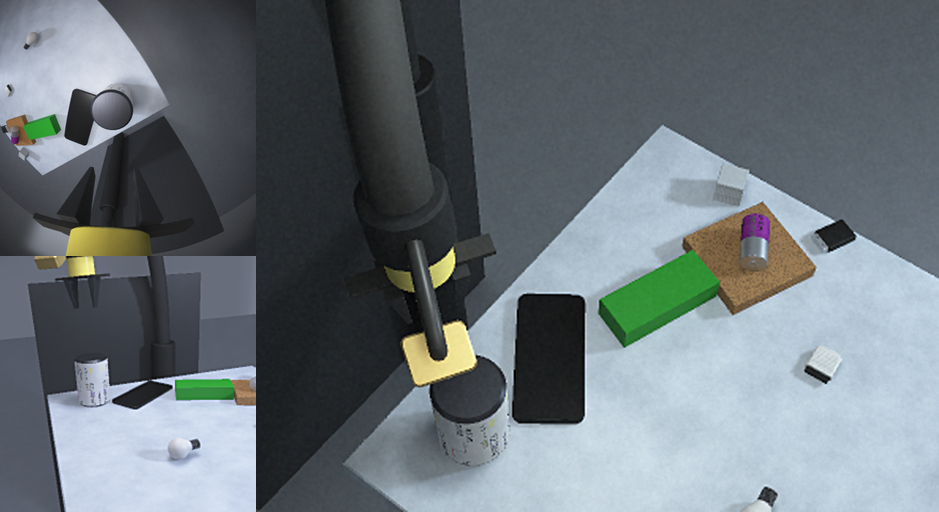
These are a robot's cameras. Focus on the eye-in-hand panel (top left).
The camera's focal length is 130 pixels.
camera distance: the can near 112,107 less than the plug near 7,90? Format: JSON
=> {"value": true}
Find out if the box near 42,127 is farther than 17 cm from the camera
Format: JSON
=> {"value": true}
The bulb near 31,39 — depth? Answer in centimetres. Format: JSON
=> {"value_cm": 19.9}
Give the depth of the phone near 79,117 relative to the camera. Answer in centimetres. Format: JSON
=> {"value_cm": 32.3}
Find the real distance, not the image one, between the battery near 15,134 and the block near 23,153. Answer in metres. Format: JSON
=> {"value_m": 0.105}
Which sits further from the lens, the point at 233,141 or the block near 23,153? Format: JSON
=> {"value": "point at 233,141"}
